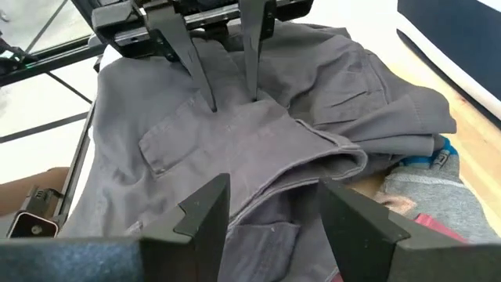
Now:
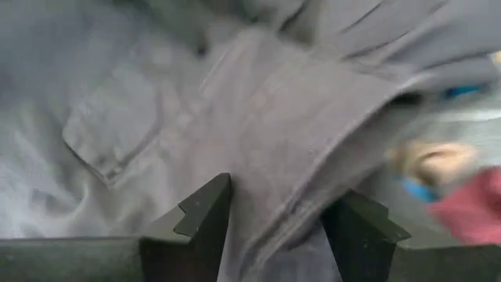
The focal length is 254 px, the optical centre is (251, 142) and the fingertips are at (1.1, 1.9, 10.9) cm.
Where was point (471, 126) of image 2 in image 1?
[419, 186]
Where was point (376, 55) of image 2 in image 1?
[340, 127]
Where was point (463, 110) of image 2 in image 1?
[414, 174]
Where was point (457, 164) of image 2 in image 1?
[407, 211]
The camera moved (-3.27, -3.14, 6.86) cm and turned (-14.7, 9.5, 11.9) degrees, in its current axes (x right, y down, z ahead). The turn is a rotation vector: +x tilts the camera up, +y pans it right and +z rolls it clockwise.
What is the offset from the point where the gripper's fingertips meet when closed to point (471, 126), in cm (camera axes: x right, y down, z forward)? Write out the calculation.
Same point in image 1: (419, 186)
Lens distortion: small
Without the rotation = (419, 186) rotated by (14.7, -9.5, -11.9) degrees = (363, 91)
Shift in x = 363 - 471 = -108 px
Pixels from centre = 363 - 251 = 112 px
Depth = (focal length * move right - pixels from centre * move ahead) / shift = (254 * (-3.27) - 112 * 6.86) / (-108) = (-830.58 - 768.32) / (-108) = -1598.9 / (-108) = 14.8 cm
Right of the camera ~ 13.0 cm
Down from the camera ~ -0.9 cm
From the fingertips = (right, down, depth) - fingertips = (13.0, -0.9, 14.8) - (1.1, 1.9, 10.9) = (11.9, -2.8, 3.9) cm
Would closing now pinch that exact spot? no
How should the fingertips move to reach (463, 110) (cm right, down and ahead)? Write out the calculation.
Same point in image 1: (414, 174)
Lens distortion: small
Without the rotation = (414, 174) rotated by (14.7, -9.5, -11.9) degrees = (358, 81)
Shift in x = 358 - 463 = -105 px
Pixels from centre = 358 - 251 = 107 px
Depth = (focal length * move right - pixels from centre * move ahead) / shift = (254 * (-3.27) - 107 * 6.86) / (-105) = (-830.58 - 734.02) / (-105) = -1564.6 / (-105) = 14.9 cm
Right of the camera ~ 12.6 cm
Down from the camera ~ -1.9 cm
From the fingertips = (right, down, depth) - fingertips = (12.6, -1.9, 14.9) - (1.1, 1.9, 10.9) = (11.5, -3.8, 4.0) cm
Would closing now pinch that exact spot? no
